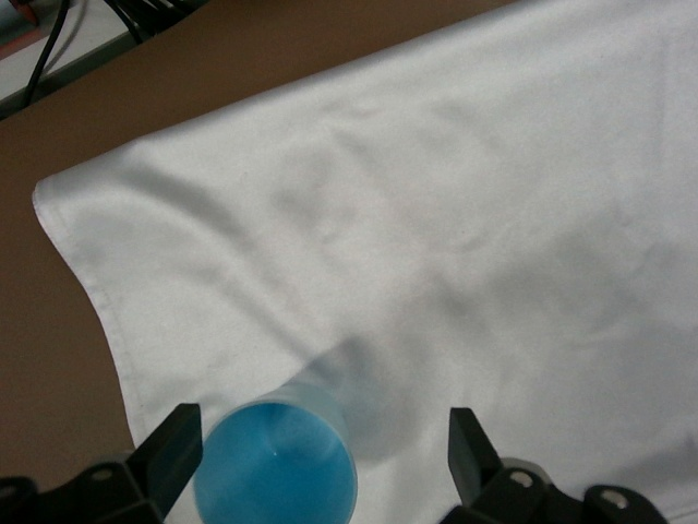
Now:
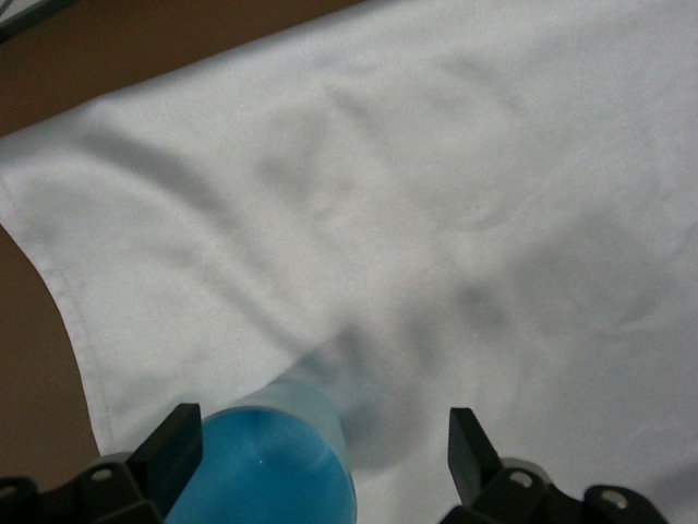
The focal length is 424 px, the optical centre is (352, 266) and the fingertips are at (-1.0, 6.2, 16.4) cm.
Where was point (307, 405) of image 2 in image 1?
[315, 403]
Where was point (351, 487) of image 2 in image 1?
[354, 476]
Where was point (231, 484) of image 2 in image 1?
[248, 474]
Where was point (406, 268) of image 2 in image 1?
[401, 284]
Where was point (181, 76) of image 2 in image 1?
[208, 121]
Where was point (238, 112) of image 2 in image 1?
[256, 151]
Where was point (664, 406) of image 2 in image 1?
[628, 407]
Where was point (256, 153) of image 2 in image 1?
[272, 185]
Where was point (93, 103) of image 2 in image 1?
[133, 143]
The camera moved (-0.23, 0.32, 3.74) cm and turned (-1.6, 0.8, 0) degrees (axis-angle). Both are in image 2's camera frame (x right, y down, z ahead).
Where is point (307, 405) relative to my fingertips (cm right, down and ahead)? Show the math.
Match in image 1: (315, 403)
Lens distortion: small
Without the rotation = (315, 403) rotated by (1.6, -0.8, 0) degrees = (309, 390)
Disparity in y = 390 − 405 = -15 px
Pixels from centre = 390 − 266 = 124 px
Depth = (focal length × move down − pixels from centre × move ahead) / disparity = (424 × 0.32 − 124 × 3.74) / (-15) = (135.68 − 463.76) / (-15) = -328.08 / (-15) = 21.9 cm
Right of the camera = (x − centre x) × depth / focal length = (307 − 352) × 21.9 / 424 = -2.3 cm
Down from the camera = (y − centre y) × depth / focal length = (405 − 266) × 21.9 / 424 = 7.2 cm
Offset = (right, down, depth) − fingertips = (-2.3, 7.2, 21.9) − (-1.0, 6.2, 16.4) = (-1.3, 1.0, 5.5) cm
Between the fingers? no
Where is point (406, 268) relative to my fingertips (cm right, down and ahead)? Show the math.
Match in image 1: (401, 284)
Lens distortion: small
Without the rotation = (401, 284) rotated by (1.6, -0.8, 0) degrees = (395, 272)
Disparity in x = 395 − 406 = -11 px
Pixels from centre = 395 − 352 = 43 px
Depth = (focal length × move right − pixels from centre × move ahead) / disparity = (424 × (-0.23) − 43 × 3.74) / (-11) = (-97.52 − 160.82) / (-11) = -258.34 / (-11) = 23.5 cm
Right of the camera = (x − centre x) × depth / focal length = (406 − 352) × 23.5 / 424 = 3.0 cm
Down from the camera = (y − centre y) × depth / focal length = (268 − 266) × 23.5 / 424 = 0.1 cm
Offset = (right, down, depth) − fingertips = (3.0, 0.1, 23.5) − (-1.0, 6.2, 16.4) = (4.0, -6.1, 7.1) cm
Between the fingers? no
